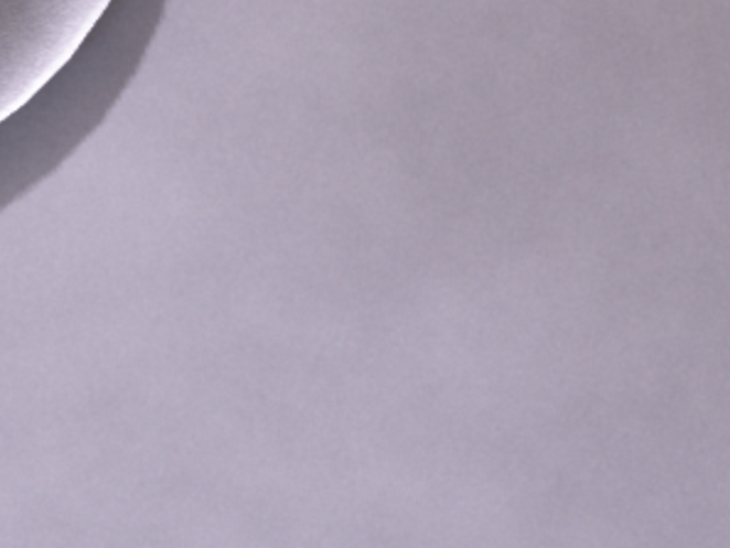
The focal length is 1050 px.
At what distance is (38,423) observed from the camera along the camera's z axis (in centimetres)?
27.6

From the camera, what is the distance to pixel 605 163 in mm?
315

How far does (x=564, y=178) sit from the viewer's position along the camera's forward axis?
1.025 feet

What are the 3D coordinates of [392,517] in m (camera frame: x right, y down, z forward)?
(0.007, 0.063, 0.271)

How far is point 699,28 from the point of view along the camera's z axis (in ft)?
1.10

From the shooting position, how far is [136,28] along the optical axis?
12.88 inches

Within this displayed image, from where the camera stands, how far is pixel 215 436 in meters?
0.28

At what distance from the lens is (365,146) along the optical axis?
1.030 feet

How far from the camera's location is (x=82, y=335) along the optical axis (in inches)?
11.27

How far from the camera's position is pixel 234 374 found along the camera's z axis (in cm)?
28.4
